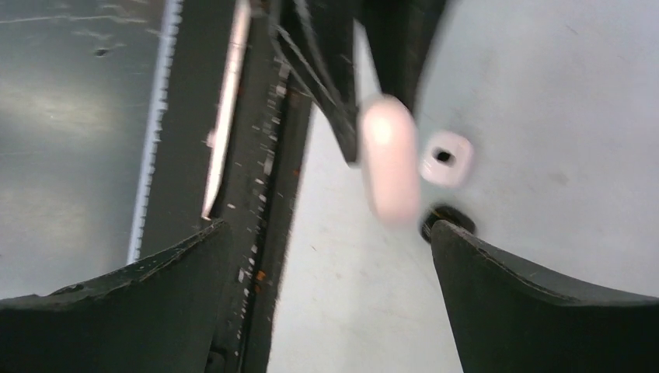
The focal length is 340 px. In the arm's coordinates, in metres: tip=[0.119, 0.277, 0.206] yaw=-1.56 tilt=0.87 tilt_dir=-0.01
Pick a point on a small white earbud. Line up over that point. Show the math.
Small white earbud: pixel (385, 123)
Where the gripper would land: (329, 201)
Gap right in the image ≈ 0.027 m
Gap up in the image ≈ 0.047 m
Image right, in the arm's axes = (cos(yaw), sin(yaw)) = (cos(-1.56), sin(-1.56)) = (0.011, -1.000)
Image up, in the arm's axes = (-sin(yaw), cos(yaw)) = (1.000, 0.011)
Move = gap right × image right + gap up × image up = 0.027 × (0.011, -1.000) + 0.047 × (1.000, 0.011) = (0.047, -0.026) m
Target = tip + move = (0.119, 0.277) + (0.047, -0.026) = (0.166, 0.251) m
Distance to move = √(0.047² + (-0.026)²) = 0.054 m
Already lined up (within 0.02 m)? 0.054 ≥ 0.02, so no
